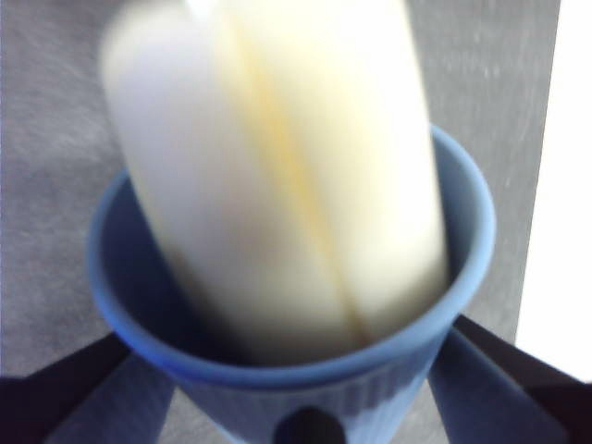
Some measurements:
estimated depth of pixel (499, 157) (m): 0.513
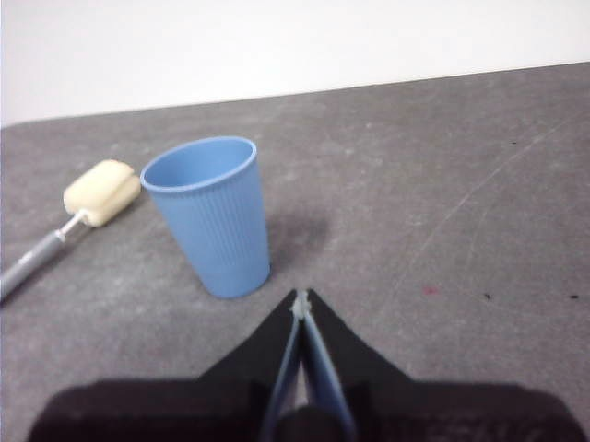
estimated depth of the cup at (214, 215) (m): 0.273
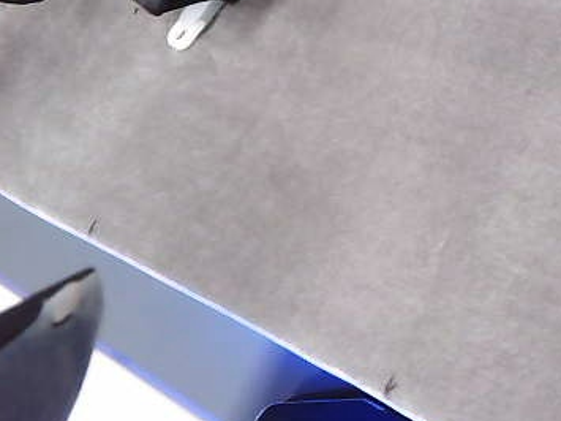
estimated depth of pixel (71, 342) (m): 0.120
